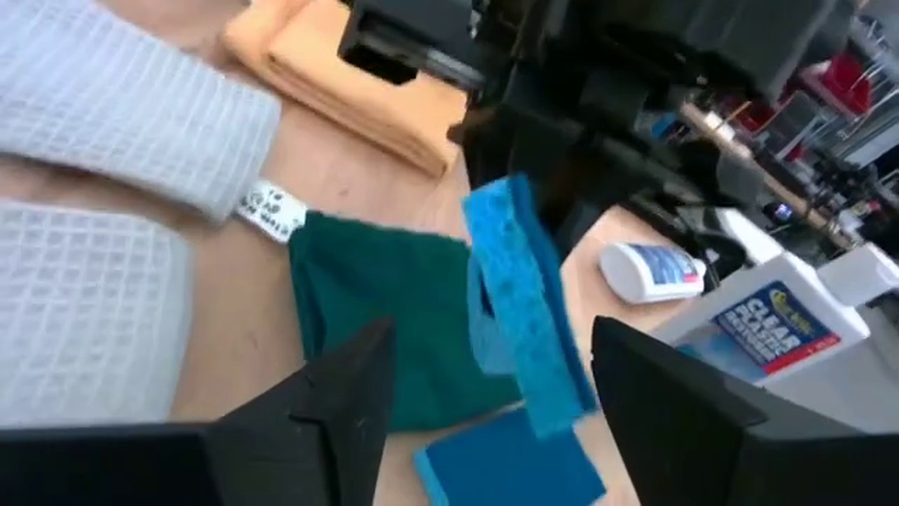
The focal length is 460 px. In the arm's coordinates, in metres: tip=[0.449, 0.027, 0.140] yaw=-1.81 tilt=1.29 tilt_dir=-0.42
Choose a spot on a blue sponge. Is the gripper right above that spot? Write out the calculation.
Blue sponge: pixel (513, 250)
Where the gripper would land: (328, 496)
Offset right in the picture ≈ -0.001 m
Offset up in the picture ≈ 0.019 m
Picture right, in the arm's axes = (cos(yaw), sin(yaw)) = (cos(-1.81), sin(-1.81)) = (-0.237, -0.972)
Picture up, in the arm's axes = (-sin(yaw), cos(yaw)) = (0.972, -0.237)
Move = offset right * picture right + offset up * picture up = -0.001 * (-0.237, -0.972) + 0.019 * (0.972, -0.237) = (0.019, -0.004) m
Target = tip + move = (0.449, 0.027) + (0.019, -0.004) = (0.468, 0.023) m
Distance to move = sqrt(0.019^2 + (-0.004)^2) = 0.019 m
Lined up (within 0.02 m)? 0.019 < 0.02, so yes
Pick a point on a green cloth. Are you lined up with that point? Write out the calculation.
Green cloth: pixel (372, 271)
Where the gripper would land: (328, 496)
Offset right in the picture ≈ -0.003 m
Offset up in the picture ≈ 0.113 m
Picture right, in the arm's axes = (cos(yaw), sin(yaw)) = (cos(-1.81), sin(-1.81)) = (-0.237, -0.972)
Picture up, in the arm's axes = (-sin(yaw), cos(yaw)) = (0.972, -0.237)
Move = offset right * picture right + offset up * picture up = -0.003 * (-0.237, -0.972) + 0.113 * (0.972, -0.237) = (0.111, -0.024) m
Target = tip + move = (0.449, 0.027) + (0.111, -0.024) = (0.560, 0.003) m
Distance to move = sqrt(0.111^2 + (-0.024)^2) = 0.114 m
Lined up (within 0.02 m)? 0.114 >= 0.02, so no
